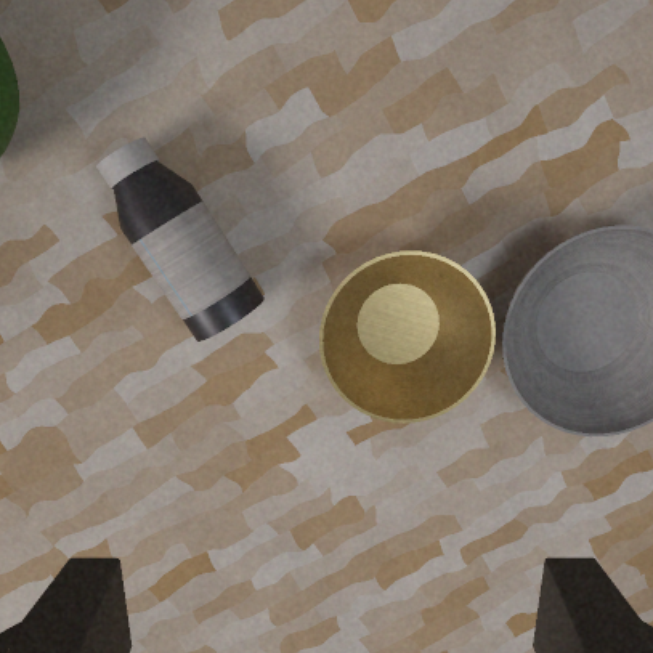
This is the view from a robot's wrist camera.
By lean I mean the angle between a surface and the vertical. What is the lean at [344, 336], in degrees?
34 deg
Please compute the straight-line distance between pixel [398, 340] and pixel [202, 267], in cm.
12.6 centimetres
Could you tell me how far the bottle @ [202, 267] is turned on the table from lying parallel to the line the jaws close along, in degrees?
59 deg
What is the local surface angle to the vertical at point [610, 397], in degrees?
47 deg
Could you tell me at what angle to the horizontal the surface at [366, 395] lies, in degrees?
63 deg
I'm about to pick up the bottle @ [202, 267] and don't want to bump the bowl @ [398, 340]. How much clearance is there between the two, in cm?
3.7 centimetres
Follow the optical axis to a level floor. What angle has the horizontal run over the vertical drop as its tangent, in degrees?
13 deg
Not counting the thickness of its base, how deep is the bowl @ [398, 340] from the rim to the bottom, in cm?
3.8 centimetres
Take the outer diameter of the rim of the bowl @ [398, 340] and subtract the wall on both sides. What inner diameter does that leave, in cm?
9.3 centimetres
